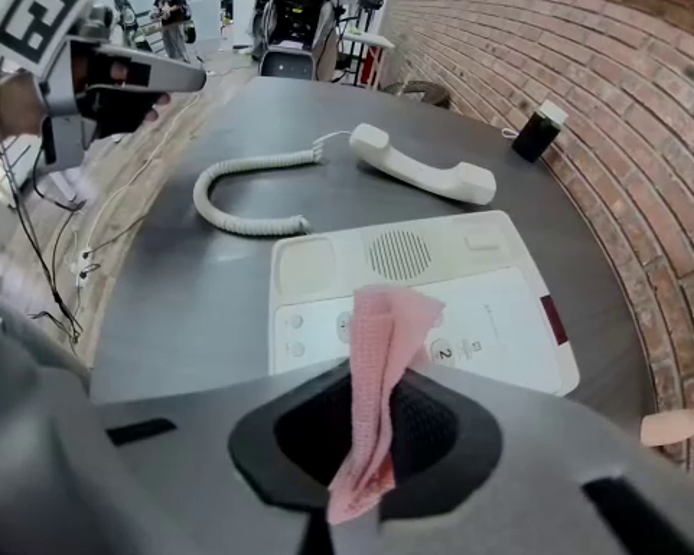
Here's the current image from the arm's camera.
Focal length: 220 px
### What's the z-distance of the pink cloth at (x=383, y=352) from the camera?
Looks like 8.7 centimeters.

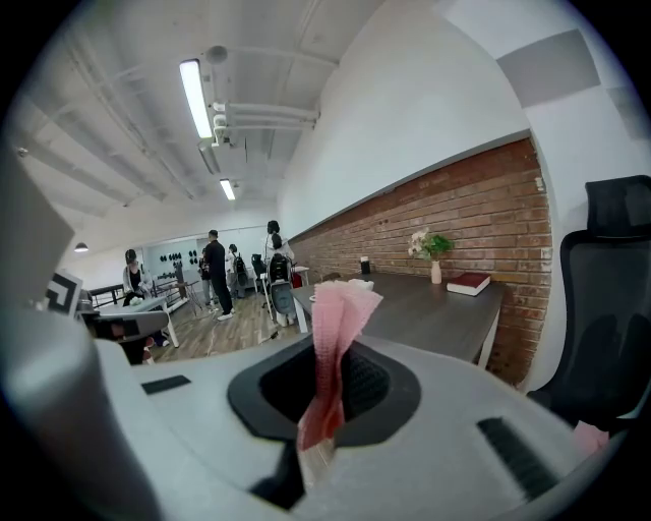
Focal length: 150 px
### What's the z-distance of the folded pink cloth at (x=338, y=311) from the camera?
Looks like 8.6 centimeters.

